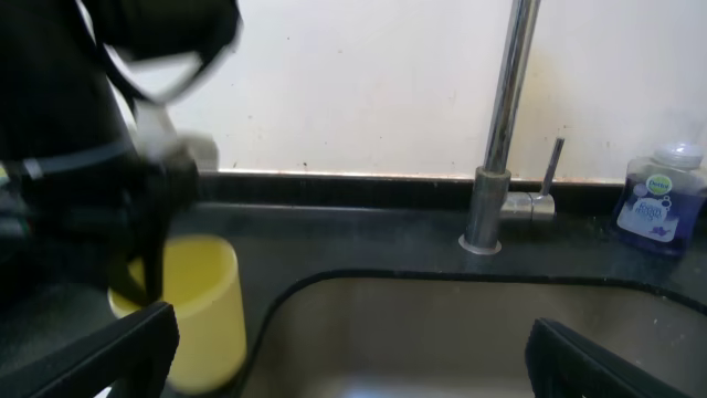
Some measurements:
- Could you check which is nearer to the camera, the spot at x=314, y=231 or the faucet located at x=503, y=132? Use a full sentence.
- Weighing the spot at x=314, y=231 against the faucet located at x=503, y=132 for camera distance, the nearer is the faucet located at x=503, y=132.
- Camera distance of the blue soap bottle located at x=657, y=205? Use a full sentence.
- The blue soap bottle located at x=657, y=205 appears at a camera distance of 39.9 cm.
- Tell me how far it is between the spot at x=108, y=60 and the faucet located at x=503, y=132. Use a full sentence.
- The direct distance between the spot at x=108, y=60 and the faucet located at x=503, y=132 works out to 32.6 cm.
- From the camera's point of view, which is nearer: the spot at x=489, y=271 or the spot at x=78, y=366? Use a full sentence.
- Checking the spot at x=489, y=271 against the spot at x=78, y=366, the one with less depth is the spot at x=78, y=366.
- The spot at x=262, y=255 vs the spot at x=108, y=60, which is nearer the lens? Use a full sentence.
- Looking at the spot at x=262, y=255 and the spot at x=108, y=60, the camera sits closer to the spot at x=108, y=60.
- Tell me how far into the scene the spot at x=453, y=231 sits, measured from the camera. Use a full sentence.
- By my estimate, the spot at x=453, y=231 is 45.1 cm from the camera.
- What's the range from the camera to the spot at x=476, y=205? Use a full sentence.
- The estimated depth of the spot at x=476, y=205 from the camera is 39.4 cm.
